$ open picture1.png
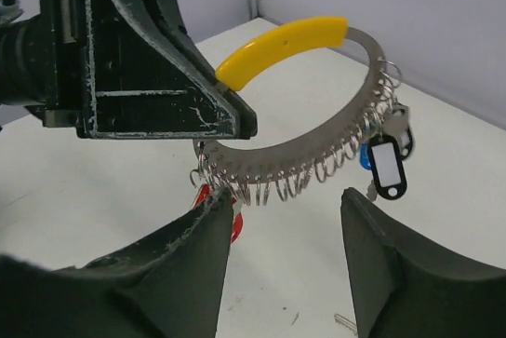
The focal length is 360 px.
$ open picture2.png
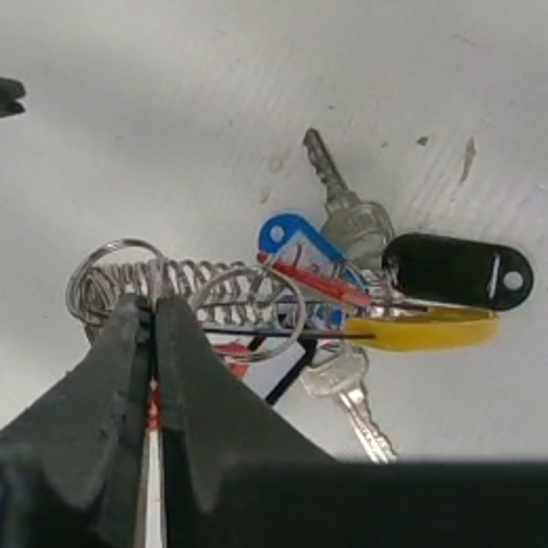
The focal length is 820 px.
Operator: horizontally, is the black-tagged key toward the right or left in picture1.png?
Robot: right
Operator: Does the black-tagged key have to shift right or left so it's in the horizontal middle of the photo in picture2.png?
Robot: left
